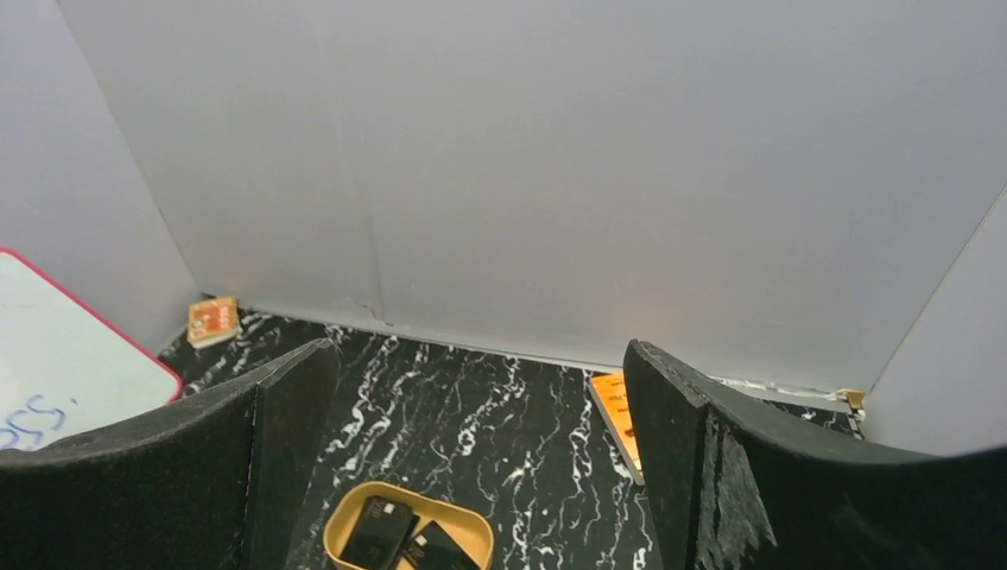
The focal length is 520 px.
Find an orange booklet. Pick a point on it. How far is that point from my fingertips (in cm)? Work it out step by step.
Where the fingertips would meet: at (477, 351), depth ≈ 14.9 cm
Orange booklet: at (215, 325), depth ≈ 91.1 cm
Forward = object depth - fingertip depth = 91.1 - 14.9 = 76.2 cm
Right of the fingertips ≈ -50.7 cm
Down from the fingertips ≈ 4.6 cm
Distance = sqrt(forward^2 + right^2 + down^2) = sqrt(76.2^2 + (-50.7)^2 + 4.6^2) = 91.6 cm
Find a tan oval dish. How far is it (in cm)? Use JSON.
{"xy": [463, 523], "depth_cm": 61.6}
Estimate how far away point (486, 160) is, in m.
0.700
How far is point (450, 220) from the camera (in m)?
0.771
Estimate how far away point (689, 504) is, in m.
0.100
